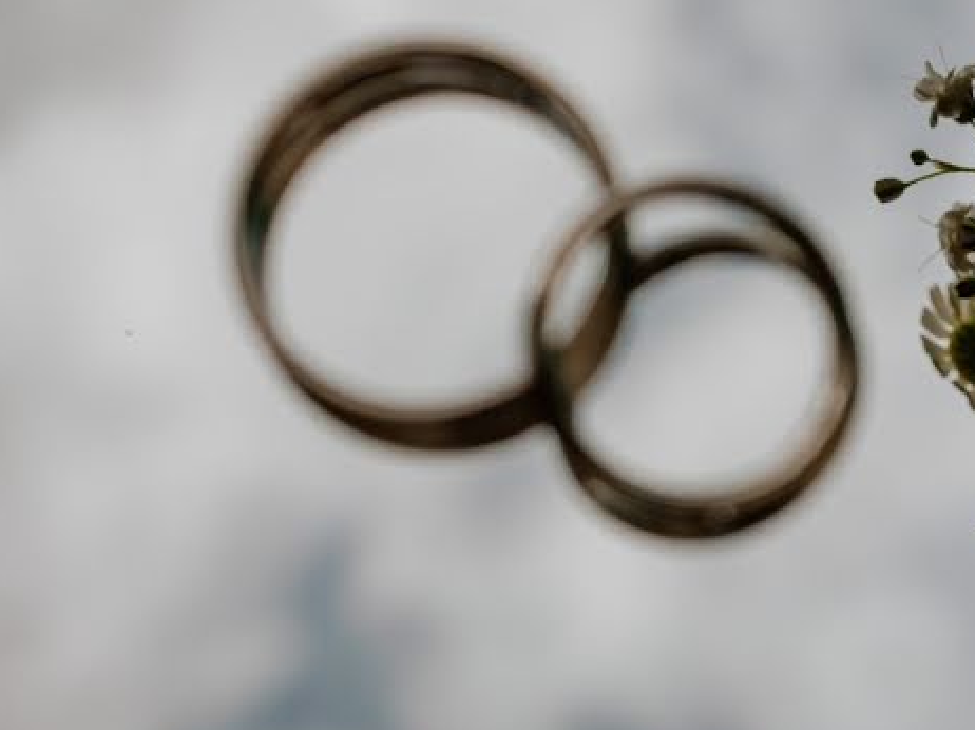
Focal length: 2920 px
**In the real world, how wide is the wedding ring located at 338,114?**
2.2 centimeters

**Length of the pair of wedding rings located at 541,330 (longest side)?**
3.5 centimeters

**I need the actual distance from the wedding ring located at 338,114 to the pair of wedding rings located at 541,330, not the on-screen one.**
2.1 centimeters

